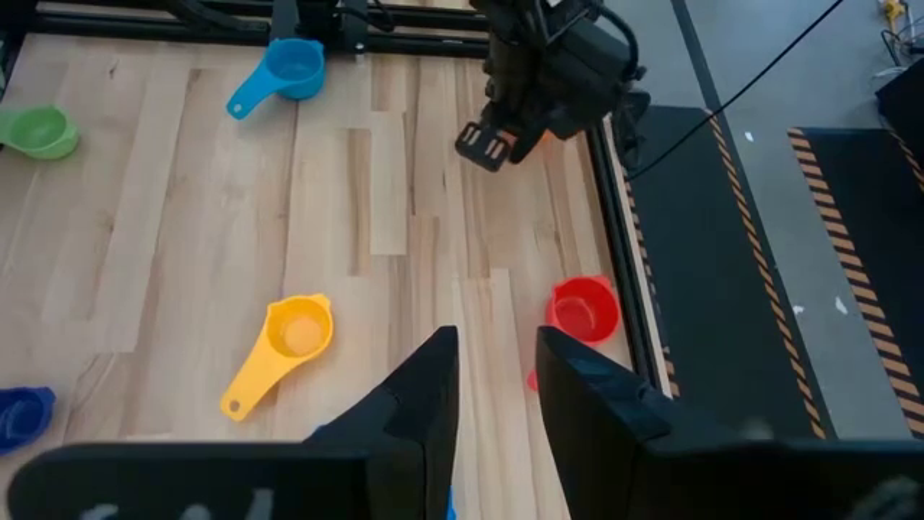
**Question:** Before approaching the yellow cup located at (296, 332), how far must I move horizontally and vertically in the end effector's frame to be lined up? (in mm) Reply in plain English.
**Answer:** The gripper should go 178 millimeters left and 182 millimeters down.

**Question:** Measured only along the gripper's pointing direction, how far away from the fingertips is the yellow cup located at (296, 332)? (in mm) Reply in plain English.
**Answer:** That'd be 330 millimeters.

